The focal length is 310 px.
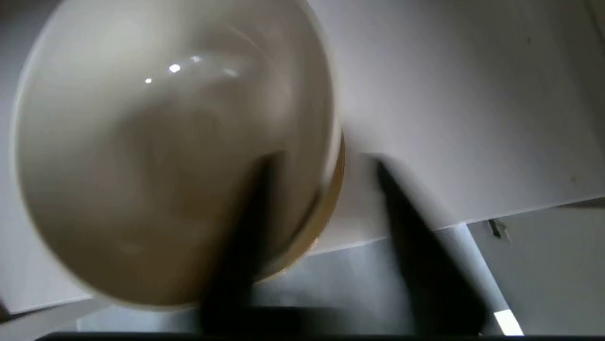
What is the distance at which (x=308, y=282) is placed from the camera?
0.595 metres

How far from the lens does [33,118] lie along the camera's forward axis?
0.458ft

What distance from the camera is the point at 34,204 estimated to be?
0.139m

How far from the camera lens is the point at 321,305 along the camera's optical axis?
23.03 inches

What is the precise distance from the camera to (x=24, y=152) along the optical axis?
0.137 m

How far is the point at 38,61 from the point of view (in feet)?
0.442

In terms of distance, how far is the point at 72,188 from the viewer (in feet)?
0.489

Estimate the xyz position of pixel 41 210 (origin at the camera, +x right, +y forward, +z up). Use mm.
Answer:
(-117, 140, -18)

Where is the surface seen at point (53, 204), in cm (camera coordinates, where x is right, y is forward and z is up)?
(-11.4, 14.4, -1.6)

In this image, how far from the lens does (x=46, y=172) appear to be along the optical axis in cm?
14.3

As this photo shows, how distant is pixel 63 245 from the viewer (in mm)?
139

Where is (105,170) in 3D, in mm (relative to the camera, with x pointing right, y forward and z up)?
(-99, 157, 0)
